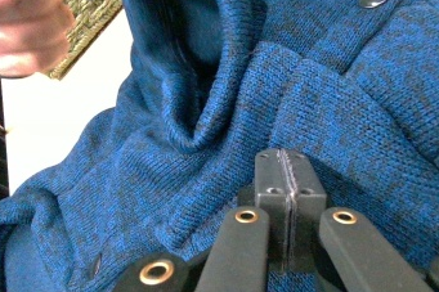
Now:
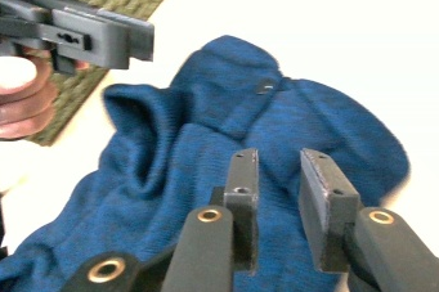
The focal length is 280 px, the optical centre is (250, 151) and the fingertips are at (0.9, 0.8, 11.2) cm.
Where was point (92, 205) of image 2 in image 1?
[107, 148]
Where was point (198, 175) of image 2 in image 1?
[278, 123]
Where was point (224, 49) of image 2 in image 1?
out of view
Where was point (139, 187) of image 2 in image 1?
[183, 137]
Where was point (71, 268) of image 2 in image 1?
[77, 225]
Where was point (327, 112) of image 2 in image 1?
out of view
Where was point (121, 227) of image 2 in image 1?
[145, 180]
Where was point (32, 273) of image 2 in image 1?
[32, 222]
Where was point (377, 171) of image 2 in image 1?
out of view
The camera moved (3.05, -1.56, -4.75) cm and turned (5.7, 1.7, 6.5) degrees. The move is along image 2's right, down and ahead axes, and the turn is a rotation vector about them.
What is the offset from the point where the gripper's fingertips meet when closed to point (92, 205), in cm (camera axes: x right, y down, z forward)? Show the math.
Same point in image 1: (107, 148)
Lens distortion: small
Without the rotation = (107, 148) rotated by (-5.7, -1.7, -6.5) degrees = (98, 193)
Parallax in y = 193 - 205 = -12 px
Pixels from centre = 193 - 151 = 42 px
Depth = (focal length * move down - pixels from centre * move ahead) / parallax = (280 * (-1.56) - 42 * (-4.75)) / (-12) = (-436.8 - (-199.5)) / (-12) = -237.3 / (-12) = 19.8 cm
Right of the camera = (x - centre x) * depth / focal length = (92 - 250) * 19.8 / 280 = -11.2 cm
Down from the camera = (y - centre y) * depth / focal length = (205 - 151) * 19.8 / 280 = 3.8 cm
From the fingertips = (right, down, depth) - fingertips = (-11.2, 3.8, 19.8) - (0.9, 0.8, 11.2) = (-12.1, 3.0, 8.6) cm
Is that point where the fingertips would close? no
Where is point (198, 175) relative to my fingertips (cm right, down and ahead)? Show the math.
Same point in image 1: (278, 123)
Lens distortion: small
Without the rotation = (278, 123) rotated by (-5.7, -1.7, -6.5) degrees = (268, 148)
Parallax in x = 268 - 198 = 70 px
Pixels from centre = 268 - 250 = 18 px
Depth = (focal length * move right - pixels from centre * move ahead) / parallax = (280 * 3.05 - 18 * (-4.75)) / 70 = (854 - (-85.5)) / 70 = 939.5 / 70 = 13.4 cm
Right of the camera = (x - centre x) * depth / focal length = (198 - 250) * 13.4 / 280 = -2.5 cm
Down from the camera = (y - centre y) * depth / focal length = (175 - 151) * 13.4 / 280 = 1.1 cm
From the fingertips = (right, down, depth) - fingertips = (-2.5, 1.1, 13.4) - (0.9, 0.8, 11.2) = (-3.4, 0.3, 2.2) cm
Is that point where the fingertips would close? no
